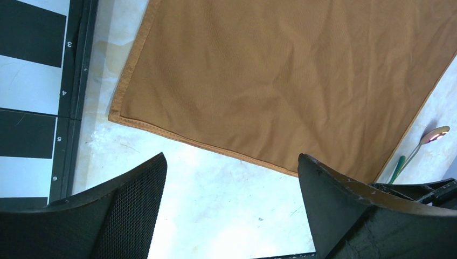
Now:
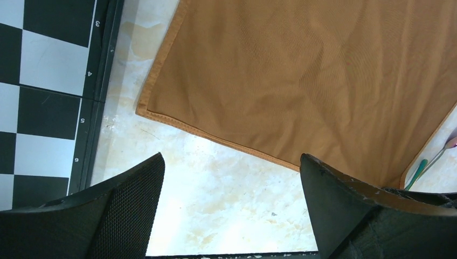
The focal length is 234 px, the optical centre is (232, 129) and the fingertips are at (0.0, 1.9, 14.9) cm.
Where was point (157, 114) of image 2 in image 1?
[131, 119]
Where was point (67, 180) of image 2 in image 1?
[46, 199]
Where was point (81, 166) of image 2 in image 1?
[59, 184]
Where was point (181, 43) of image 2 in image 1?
[151, 48]
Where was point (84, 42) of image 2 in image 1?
[57, 63]
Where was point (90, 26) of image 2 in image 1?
[62, 47]
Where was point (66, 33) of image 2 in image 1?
[37, 55]
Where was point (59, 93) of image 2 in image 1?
[33, 113]
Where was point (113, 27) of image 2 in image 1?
[85, 47]
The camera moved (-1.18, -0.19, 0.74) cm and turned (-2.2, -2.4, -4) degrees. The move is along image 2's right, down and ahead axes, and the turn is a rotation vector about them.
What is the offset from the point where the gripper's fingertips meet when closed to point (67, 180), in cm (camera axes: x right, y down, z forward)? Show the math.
Same point in image 1: (46, 199)
Lens distortion: small
With the camera's turn undone = (46, 199) rotated by (2.2, 2.4, 4) degrees = (59, 175)
Shift in x = 59 - 67 = -8 px, too small to triangulate
Depth: about 19.2 cm
Right of the camera: about -13.7 cm
Down from the camera: about 4.2 cm
From the fingertips = (right, down, depth) - fingertips = (-13.7, 4.2, 19.2) - (0.0, 1.9, 14.9) = (-13.7, 2.3, 4.3) cm
Would closing now pinch that exact spot? no
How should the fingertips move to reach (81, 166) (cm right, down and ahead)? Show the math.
Same point in image 1: (59, 184)
Lens distortion: small
With the camera's turn undone = (59, 184) rotated by (2.2, 2.4, 4) degrees = (72, 162)
Shift in x = 72 - 81 = -9 px, too small to triangulate
Depth: about 19.1 cm
Right of the camera: about -12.5 cm
Down from the camera: about 3.1 cm
From the fingertips = (right, down, depth) - fingertips = (-12.5, 3.1, 19.1) - (0.0, 1.9, 14.9) = (-12.5, 1.2, 4.2) cm
Would closing now pinch that exact spot? no
